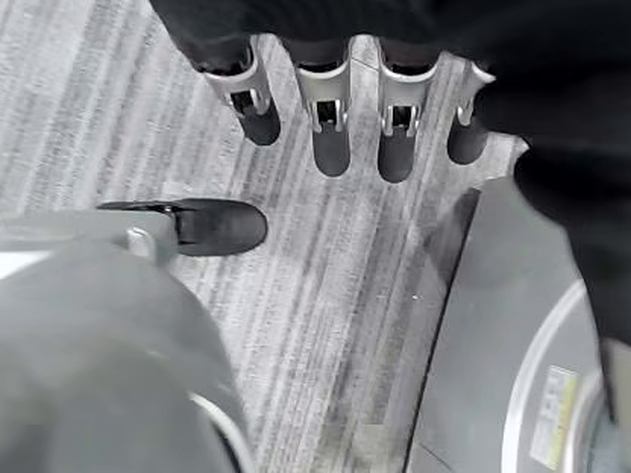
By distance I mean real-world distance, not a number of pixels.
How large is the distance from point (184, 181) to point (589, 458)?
504mm

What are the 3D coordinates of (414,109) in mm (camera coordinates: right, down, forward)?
(33, -42, 154)

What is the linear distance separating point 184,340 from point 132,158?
432 mm

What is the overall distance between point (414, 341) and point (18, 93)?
1.807 feet

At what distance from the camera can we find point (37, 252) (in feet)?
0.85

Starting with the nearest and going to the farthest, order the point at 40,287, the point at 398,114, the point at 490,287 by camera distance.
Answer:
the point at 398,114, the point at 40,287, the point at 490,287

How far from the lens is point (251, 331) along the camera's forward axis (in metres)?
0.60

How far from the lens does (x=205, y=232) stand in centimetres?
53.2

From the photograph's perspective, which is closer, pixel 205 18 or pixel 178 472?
pixel 205 18

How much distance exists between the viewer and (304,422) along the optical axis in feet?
2.05

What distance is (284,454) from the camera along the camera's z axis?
2.033 ft

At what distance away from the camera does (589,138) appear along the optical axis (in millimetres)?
52

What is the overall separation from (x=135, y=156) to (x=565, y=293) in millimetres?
485

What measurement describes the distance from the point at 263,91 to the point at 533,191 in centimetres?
10.9

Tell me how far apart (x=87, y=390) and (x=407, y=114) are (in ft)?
0.40

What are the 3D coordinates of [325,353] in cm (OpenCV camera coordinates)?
(1.3, 15.7, 62.5)

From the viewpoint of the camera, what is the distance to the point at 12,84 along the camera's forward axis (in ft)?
1.76

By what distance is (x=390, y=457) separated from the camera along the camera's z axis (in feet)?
2.13

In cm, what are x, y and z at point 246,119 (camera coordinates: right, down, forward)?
(-2.4, -4.1, 16.7)

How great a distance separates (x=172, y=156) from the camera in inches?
22.38

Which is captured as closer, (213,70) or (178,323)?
(213,70)

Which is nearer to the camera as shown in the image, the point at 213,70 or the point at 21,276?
the point at 213,70

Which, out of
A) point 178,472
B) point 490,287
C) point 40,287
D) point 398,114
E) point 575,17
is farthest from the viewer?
point 490,287
